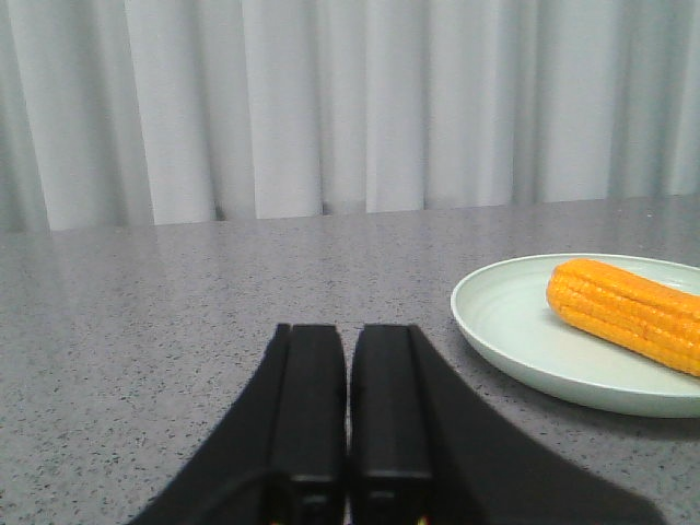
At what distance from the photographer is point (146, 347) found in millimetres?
376

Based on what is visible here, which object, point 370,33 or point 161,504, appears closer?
point 161,504

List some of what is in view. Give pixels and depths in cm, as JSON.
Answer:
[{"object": "plate", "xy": [514, 329], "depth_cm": 35.8}]

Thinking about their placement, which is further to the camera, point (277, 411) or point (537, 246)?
point (537, 246)

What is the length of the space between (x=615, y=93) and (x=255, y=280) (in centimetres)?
50.5

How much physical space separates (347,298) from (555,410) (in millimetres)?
198

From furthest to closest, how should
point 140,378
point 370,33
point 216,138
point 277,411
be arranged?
point 216,138, point 370,33, point 140,378, point 277,411

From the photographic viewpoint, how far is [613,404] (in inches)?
10.01

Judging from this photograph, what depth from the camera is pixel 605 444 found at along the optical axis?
0.825 feet

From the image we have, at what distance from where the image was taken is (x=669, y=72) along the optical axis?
2.137 ft

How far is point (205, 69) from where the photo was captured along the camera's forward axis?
26.88 inches

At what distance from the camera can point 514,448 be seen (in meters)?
0.071

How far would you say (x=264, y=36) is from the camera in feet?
2.099

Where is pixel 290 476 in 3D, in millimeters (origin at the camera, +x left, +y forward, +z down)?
(8, 73, 32)

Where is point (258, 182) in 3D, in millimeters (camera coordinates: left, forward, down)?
(119, 693, -73)

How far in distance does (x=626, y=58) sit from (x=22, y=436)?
2.360ft

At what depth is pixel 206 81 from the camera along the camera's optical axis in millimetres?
687

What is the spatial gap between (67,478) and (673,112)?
72.9cm
